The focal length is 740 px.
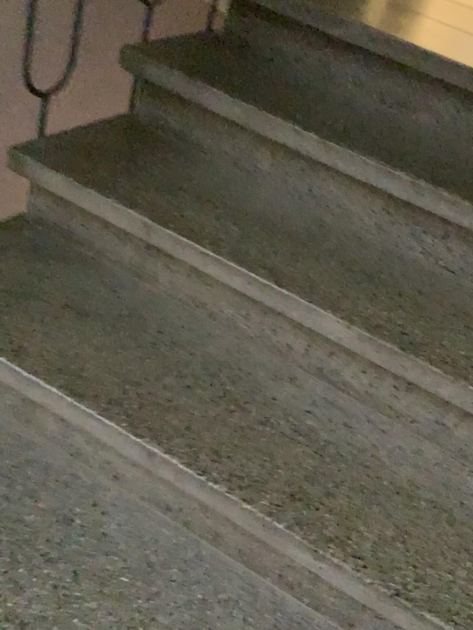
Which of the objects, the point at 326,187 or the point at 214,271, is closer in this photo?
the point at 214,271

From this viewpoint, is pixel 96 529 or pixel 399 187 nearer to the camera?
pixel 96 529

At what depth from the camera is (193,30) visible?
2.21m

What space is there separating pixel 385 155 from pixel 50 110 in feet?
4.19

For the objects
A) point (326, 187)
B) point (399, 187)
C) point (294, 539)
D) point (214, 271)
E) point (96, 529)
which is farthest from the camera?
point (326, 187)

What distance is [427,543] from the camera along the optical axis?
1.09 m

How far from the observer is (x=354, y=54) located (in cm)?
169

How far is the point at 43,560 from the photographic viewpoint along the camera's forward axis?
1.10m

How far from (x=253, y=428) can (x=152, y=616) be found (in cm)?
31

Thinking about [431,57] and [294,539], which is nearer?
[294,539]

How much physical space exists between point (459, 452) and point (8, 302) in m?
0.81

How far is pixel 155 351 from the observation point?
1286 millimetres

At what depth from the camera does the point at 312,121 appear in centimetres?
156

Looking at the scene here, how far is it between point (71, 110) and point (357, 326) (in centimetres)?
150

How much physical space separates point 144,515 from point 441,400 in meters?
0.51

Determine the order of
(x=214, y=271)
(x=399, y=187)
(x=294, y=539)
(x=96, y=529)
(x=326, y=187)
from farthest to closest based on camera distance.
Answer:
1. (x=326, y=187)
2. (x=399, y=187)
3. (x=214, y=271)
4. (x=96, y=529)
5. (x=294, y=539)

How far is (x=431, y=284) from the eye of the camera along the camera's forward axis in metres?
1.39

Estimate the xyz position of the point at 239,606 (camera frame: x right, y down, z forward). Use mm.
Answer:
(4, 429, 1114)

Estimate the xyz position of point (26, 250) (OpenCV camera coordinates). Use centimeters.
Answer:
(-41, -13, 147)

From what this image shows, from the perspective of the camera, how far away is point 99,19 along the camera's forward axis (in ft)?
7.46

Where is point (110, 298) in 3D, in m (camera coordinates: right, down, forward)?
(-0.23, -0.03, 1.39)

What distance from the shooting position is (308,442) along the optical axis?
1.20 meters

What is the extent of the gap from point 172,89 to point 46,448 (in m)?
0.78
